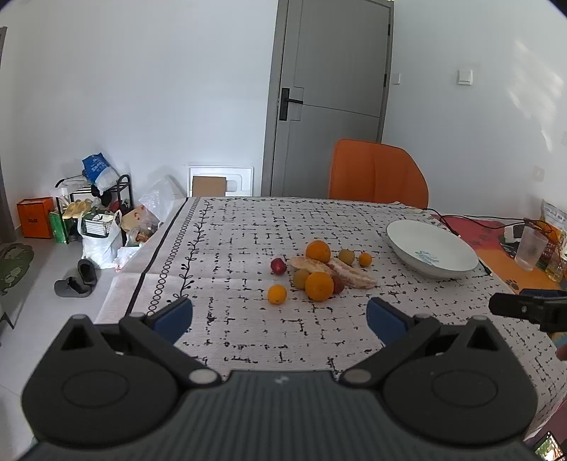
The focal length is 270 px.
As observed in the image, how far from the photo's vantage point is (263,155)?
182.7 cm

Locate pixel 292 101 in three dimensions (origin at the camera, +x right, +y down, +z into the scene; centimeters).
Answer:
(8.0, -94.3, 167.7)

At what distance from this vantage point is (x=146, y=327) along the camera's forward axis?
0.259 feet

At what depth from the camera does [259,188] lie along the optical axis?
193.9cm

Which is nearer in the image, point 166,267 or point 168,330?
point 168,330

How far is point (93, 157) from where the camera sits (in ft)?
4.868

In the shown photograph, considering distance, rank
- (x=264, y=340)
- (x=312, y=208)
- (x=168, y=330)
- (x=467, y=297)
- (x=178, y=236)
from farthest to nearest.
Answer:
(x=312, y=208) > (x=178, y=236) > (x=467, y=297) > (x=264, y=340) > (x=168, y=330)

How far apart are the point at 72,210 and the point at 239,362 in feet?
6.860

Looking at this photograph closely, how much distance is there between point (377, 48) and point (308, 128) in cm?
88.7

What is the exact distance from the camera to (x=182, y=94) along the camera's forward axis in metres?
1.545

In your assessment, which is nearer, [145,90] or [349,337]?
[349,337]

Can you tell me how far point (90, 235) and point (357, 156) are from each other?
1.667 m

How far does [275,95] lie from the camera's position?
163.9 centimetres

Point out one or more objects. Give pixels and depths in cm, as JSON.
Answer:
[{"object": "large orange", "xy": [319, 286], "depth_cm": 34.0}, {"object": "orange chair", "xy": [377, 174], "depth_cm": 101.7}, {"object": "greenish fruit", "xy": [301, 278], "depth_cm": 36.6}, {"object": "red fruit", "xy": [278, 266], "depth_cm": 39.1}, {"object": "grey door", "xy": [333, 99], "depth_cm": 170.0}, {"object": "small orange", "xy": [365, 259], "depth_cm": 43.5}]

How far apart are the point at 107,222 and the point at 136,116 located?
78.6cm

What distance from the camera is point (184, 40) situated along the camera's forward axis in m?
1.353

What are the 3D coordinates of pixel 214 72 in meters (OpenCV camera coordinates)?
(-0.453, -1.121, 1.509)

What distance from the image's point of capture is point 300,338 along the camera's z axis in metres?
0.288
